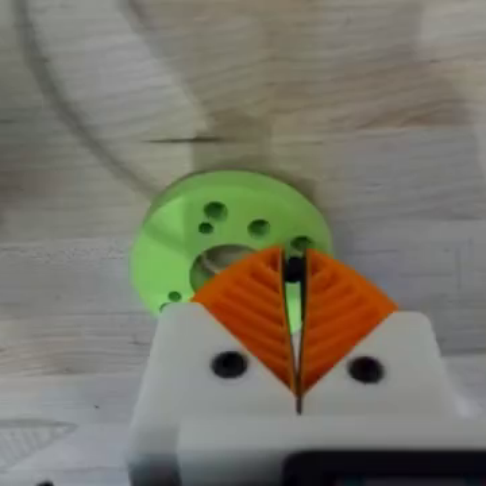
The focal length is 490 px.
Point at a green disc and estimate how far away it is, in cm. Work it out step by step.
Pixel: (230, 211)
Edges: (131, 259), (306, 198)
Apparent size = √((306 − 131)² + (259 − 198)²) = 185 px
Actual size ≈ 7.7 cm
Distance = focal length × actual size ÷ apparent size = 490 × 7.7 ÷ 185 = 20.4 cm
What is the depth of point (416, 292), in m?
0.25
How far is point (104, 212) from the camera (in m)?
0.22
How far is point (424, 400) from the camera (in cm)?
11.9
